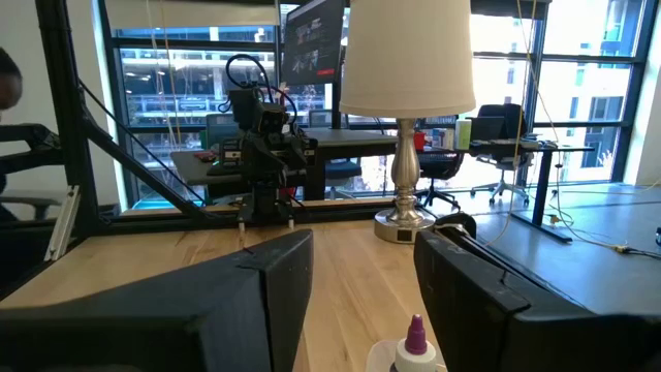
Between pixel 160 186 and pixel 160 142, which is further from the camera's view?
pixel 160 142

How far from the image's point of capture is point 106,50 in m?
2.956

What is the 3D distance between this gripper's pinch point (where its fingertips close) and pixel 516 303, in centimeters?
5.3

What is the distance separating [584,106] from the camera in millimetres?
3925

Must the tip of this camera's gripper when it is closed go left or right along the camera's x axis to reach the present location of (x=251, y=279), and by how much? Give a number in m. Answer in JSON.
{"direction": "left", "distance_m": 0.026}

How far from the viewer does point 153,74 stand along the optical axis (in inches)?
124.66

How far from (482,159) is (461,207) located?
0.549m

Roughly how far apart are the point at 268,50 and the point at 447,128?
194.0cm

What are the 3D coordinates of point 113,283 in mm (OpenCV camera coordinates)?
(-335, 145, 499)

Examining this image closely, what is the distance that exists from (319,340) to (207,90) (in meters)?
3.369

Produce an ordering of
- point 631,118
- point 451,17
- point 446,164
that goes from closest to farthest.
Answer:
point 451,17 → point 446,164 → point 631,118

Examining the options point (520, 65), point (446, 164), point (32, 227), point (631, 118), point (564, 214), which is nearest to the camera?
point (32, 227)

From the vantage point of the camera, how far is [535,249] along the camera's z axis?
2.550 metres

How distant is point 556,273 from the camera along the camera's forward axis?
2.180 m

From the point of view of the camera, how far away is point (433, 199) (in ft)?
11.698

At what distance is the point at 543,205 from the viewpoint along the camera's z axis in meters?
2.950

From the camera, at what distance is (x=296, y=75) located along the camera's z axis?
1408 millimetres

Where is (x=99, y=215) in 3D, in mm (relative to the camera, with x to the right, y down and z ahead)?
(-483, 59, 678)

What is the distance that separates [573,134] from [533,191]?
1.157 meters

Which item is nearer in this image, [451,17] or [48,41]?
[451,17]

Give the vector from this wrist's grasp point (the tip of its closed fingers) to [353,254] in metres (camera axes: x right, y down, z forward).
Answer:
(0.021, 0.104, 0.496)

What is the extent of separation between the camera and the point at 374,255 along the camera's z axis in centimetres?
60.0

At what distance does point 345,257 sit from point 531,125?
3.906 metres

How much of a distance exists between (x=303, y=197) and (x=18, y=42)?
2896mm

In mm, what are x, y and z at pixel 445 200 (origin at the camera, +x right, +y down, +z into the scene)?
(1132, 148, 3478)

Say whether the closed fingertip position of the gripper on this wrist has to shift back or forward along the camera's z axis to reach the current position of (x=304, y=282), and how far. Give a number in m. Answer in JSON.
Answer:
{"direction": "back", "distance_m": 0.017}

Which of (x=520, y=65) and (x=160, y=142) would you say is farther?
(x=520, y=65)
